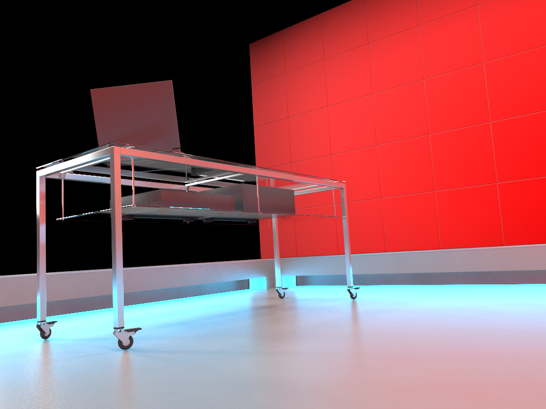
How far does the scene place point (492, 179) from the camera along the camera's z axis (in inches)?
149

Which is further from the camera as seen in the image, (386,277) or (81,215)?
(386,277)

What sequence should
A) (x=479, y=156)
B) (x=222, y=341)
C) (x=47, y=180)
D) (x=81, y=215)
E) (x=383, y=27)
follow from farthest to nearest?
1. (x=383, y=27)
2. (x=479, y=156)
3. (x=47, y=180)
4. (x=81, y=215)
5. (x=222, y=341)

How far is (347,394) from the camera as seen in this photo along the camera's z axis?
36.2 inches

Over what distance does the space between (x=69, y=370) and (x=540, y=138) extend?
359cm

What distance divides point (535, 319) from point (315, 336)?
787 mm

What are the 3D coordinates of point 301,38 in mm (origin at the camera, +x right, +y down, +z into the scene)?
(304, -1778, 5046)

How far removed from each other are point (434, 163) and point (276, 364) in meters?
3.29

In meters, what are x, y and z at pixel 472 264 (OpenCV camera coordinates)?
(1.30, 0.39, 3.09)

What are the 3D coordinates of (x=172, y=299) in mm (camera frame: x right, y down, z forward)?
(-739, 700, 3477)

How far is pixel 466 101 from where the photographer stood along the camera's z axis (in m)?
3.94

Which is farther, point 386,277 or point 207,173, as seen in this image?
point 386,277

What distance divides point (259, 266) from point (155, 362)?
8.80ft

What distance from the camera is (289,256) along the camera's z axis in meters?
5.01

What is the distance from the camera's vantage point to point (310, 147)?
4906 millimetres

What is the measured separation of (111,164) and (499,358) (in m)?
1.28

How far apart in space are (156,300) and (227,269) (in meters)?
0.60

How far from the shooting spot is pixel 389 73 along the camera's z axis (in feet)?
14.4

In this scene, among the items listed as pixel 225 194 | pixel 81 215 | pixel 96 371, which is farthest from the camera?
pixel 225 194

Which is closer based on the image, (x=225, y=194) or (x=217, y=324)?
(x=217, y=324)

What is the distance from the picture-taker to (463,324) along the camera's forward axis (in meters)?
1.65

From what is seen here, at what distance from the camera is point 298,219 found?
8.78 ft

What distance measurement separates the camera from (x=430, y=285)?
11.3 ft
